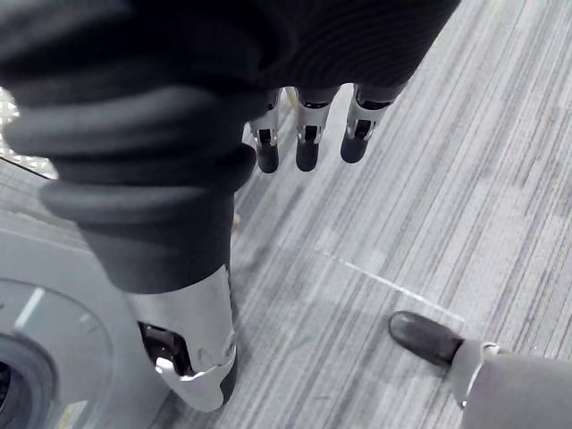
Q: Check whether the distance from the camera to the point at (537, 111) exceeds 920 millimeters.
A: No.
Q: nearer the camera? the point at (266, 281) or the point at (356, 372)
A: The point at (356, 372).
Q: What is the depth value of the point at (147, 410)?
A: 545 millimeters.
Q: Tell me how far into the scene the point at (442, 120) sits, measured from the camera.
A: 610 millimeters.
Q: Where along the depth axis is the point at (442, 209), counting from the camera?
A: 551 millimeters.
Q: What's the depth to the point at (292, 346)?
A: 560 millimeters.
